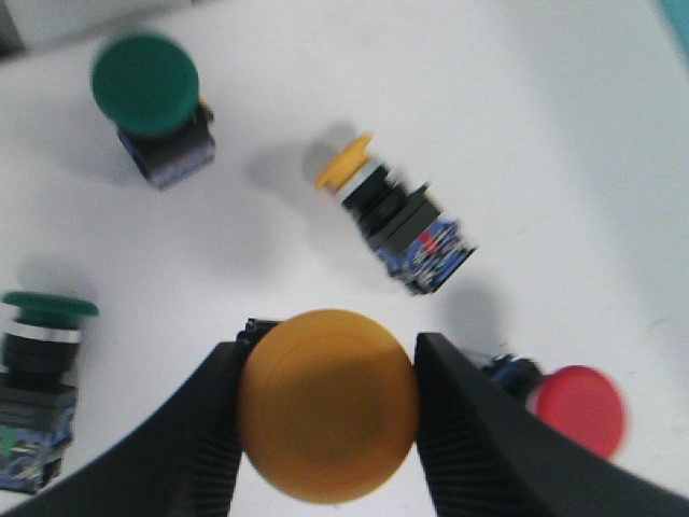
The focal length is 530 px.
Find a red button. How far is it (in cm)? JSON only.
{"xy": [577, 401], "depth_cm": 20.4}
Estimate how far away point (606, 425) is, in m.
0.205
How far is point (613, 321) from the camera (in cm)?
29.3
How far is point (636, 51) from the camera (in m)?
0.324
